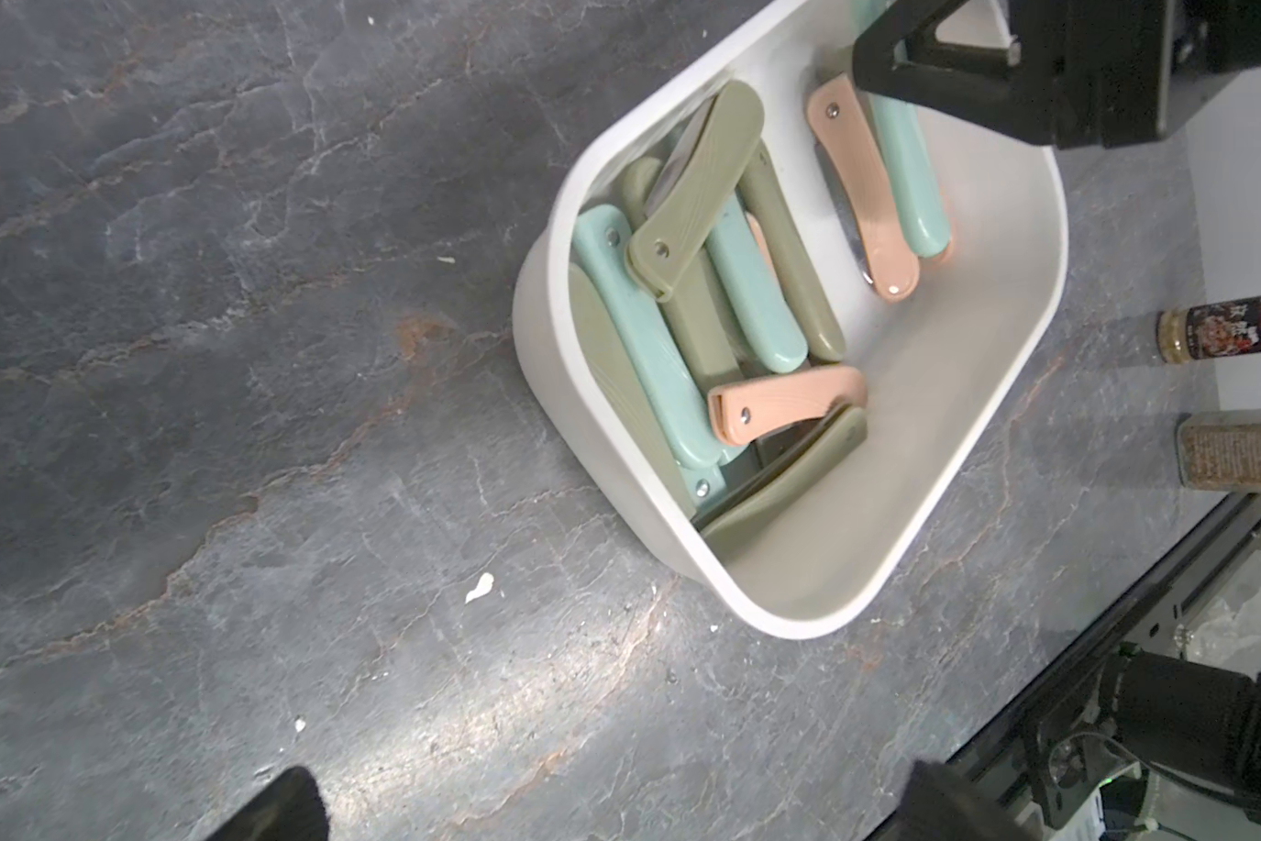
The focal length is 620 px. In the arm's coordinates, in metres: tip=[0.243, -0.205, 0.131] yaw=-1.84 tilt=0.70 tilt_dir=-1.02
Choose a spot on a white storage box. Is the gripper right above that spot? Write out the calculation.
White storage box: pixel (944, 348)
Spot straight below the gripper: (420, 616)
Error right in the picture ≈ 0.231 m
Error up in the picture ≈ 0.096 m
Picture right, in the arm's axes = (cos(yaw), sin(yaw)) = (cos(-1.84), sin(-1.84)) = (-0.266, -0.964)
Picture up, in the arm's axes = (-sin(yaw), cos(yaw)) = (0.964, -0.266)
Move = error right · picture right + error up · picture up = 0.231 · (-0.266, -0.964) + 0.096 · (0.964, -0.266) = (0.031, -0.248) m
Goal = tip + move = (0.243, -0.205) + (0.031, -0.248) = (0.274, -0.453) m
Length of the move = √(0.031² + (-0.248)²) = 0.250 m
Lined up (within 0.02 m)? 0.250 ≥ 0.02, so no
